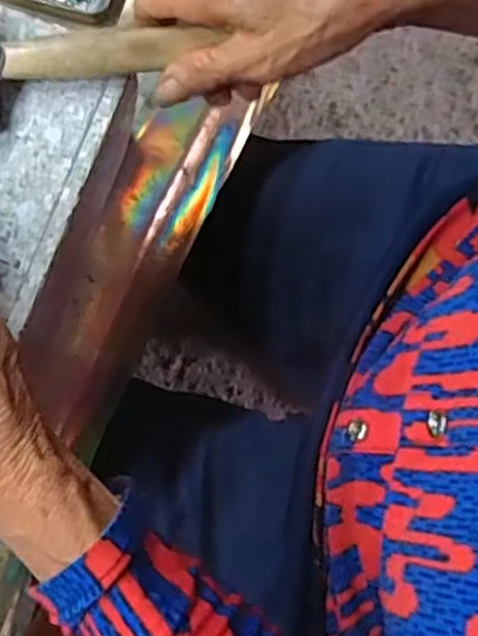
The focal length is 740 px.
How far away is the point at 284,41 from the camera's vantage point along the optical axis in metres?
0.306

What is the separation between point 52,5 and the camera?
1.399 feet

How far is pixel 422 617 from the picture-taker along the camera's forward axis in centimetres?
29.7

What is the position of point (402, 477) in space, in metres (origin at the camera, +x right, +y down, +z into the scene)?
(0.069, 0.068, 0.344)

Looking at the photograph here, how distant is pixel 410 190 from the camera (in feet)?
1.640

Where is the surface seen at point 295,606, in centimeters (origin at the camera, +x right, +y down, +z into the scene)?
(2.7, 15.1, 41.7)

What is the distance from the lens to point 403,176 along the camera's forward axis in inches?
20.07

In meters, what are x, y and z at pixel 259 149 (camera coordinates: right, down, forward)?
(0.013, -0.127, 0.551)

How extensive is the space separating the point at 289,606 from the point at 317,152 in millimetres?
307

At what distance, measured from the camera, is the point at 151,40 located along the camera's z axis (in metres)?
0.335

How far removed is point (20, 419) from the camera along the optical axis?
0.892 feet

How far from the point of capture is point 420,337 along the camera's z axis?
36.7cm

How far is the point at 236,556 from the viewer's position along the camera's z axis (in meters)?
0.433
